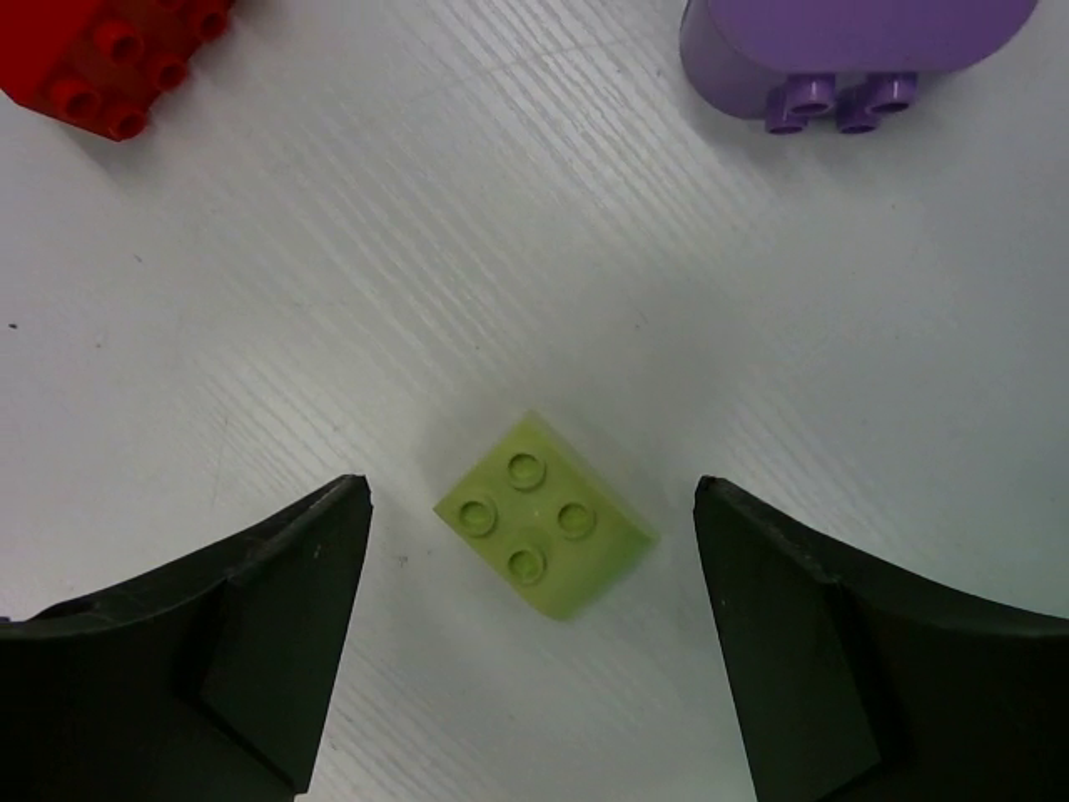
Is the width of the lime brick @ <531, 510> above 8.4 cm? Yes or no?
No
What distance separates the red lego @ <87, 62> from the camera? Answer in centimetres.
~14.2 cm
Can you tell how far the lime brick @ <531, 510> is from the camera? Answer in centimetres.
~15.2 cm
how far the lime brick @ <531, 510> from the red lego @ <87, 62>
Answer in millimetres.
~139 mm
